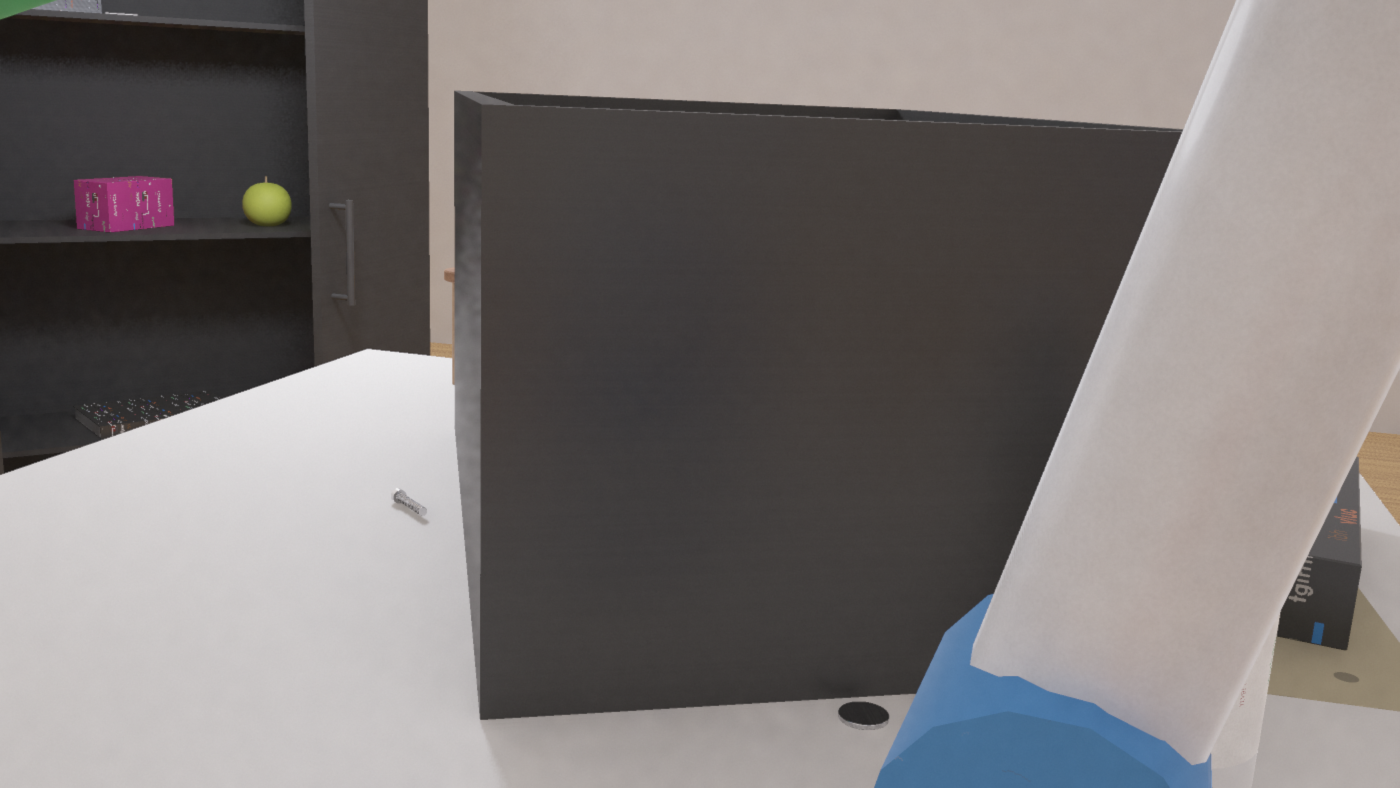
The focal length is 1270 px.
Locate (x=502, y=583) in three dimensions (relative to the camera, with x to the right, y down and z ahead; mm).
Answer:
(-71, 68, 454)

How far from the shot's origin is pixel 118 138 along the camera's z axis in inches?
79.23

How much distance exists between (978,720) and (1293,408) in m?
0.069

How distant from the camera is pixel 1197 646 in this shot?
202mm

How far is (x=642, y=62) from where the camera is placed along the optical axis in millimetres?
3903

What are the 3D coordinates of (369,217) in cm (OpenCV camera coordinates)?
(-49.3, -26.3, 189.5)

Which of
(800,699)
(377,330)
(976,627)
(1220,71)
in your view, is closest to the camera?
(1220,71)

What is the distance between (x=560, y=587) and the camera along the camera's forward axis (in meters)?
0.459

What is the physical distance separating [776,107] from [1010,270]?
1.286 feet

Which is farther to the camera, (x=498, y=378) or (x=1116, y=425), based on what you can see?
(x=498, y=378)

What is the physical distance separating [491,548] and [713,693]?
0.104 metres

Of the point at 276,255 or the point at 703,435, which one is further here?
the point at 276,255

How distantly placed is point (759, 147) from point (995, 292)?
0.344ft

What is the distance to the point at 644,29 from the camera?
3.879 m

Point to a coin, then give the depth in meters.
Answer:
[863,715], 0.478 meters

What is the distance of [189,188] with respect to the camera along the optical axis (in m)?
2.083

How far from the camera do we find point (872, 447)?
0.472m

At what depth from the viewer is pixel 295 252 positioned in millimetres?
2194
